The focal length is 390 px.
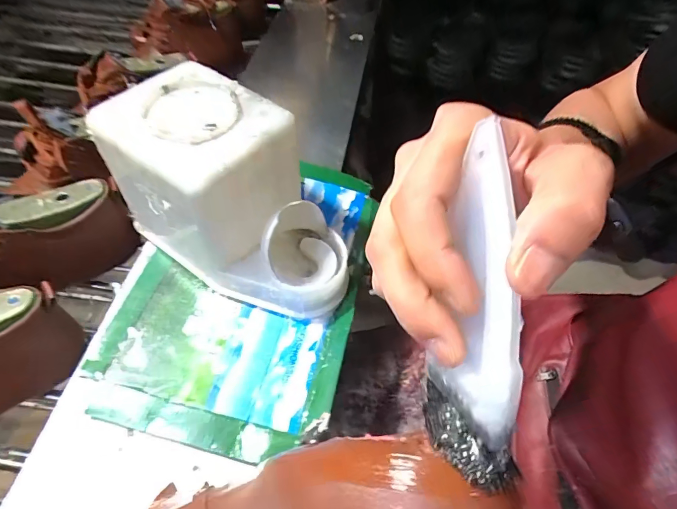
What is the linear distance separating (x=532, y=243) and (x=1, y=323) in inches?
16.89

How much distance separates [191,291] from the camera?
1.412 feet

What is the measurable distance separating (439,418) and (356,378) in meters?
0.34

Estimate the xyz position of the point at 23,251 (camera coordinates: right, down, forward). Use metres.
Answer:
(-0.327, -0.003, 0.410)

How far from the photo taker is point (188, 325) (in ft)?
1.35

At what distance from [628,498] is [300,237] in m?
0.36

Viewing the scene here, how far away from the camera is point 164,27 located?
0.69 meters

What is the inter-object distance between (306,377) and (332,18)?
0.90 metres

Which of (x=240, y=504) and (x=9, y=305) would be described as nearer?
(x=240, y=504)

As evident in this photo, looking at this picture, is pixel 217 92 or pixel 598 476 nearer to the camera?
pixel 598 476

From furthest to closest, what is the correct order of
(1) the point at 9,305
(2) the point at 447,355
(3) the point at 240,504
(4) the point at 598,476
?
(1) the point at 9,305 → (4) the point at 598,476 → (3) the point at 240,504 → (2) the point at 447,355

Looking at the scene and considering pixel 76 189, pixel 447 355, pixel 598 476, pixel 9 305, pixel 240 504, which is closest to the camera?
pixel 447 355

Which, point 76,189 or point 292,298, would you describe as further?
point 76,189

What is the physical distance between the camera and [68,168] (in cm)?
46.9

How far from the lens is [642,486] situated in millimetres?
275

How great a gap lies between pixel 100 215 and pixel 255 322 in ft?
0.72

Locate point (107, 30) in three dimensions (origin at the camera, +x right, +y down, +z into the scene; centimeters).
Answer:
(-66.4, -64.2, 113.3)

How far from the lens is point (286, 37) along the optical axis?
88.9 centimetres

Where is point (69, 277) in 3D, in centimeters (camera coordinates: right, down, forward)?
(-32.1, 2.8, 47.0)

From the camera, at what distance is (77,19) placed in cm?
110.2

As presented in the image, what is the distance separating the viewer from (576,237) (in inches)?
5.16

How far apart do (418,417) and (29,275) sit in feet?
1.54

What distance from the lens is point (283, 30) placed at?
2.866ft
